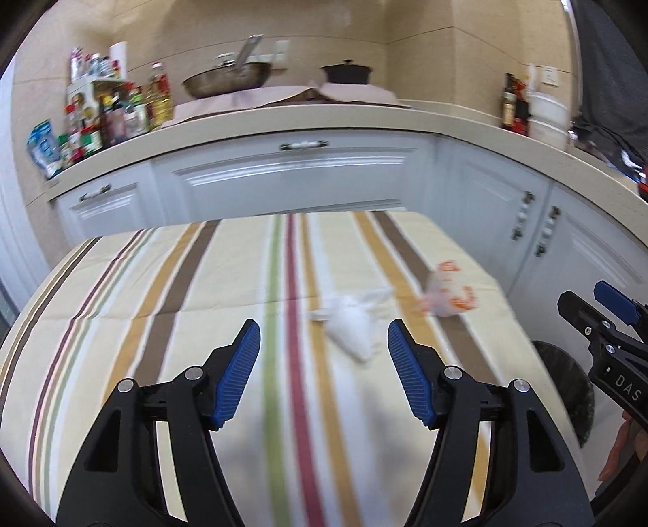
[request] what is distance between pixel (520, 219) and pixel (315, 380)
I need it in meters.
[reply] around 0.518 meters
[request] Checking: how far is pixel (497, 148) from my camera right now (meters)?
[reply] around 0.426 meters
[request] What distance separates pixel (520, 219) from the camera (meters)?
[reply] around 0.409 meters
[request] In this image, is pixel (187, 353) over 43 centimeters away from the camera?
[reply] no
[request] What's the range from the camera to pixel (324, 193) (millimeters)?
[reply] around 653 millimeters
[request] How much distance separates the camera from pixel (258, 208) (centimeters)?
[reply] around 62.6 centimeters
